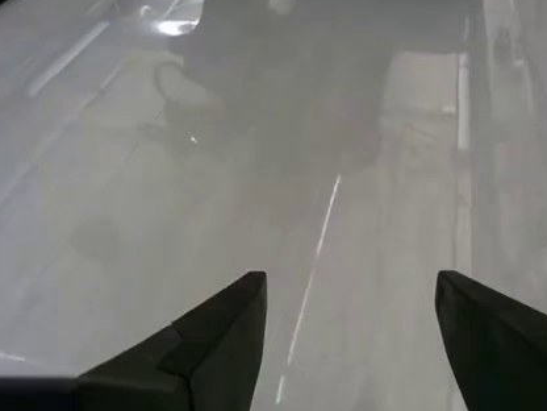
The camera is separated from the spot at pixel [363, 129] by 10.2in.
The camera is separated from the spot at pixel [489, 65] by 11.5in.
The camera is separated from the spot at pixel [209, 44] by 13.5in.
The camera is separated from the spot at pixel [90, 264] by 8.5in.
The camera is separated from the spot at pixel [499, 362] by 2.9in.
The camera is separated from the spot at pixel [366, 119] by 10.5in.
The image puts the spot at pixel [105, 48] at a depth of 13.9in.
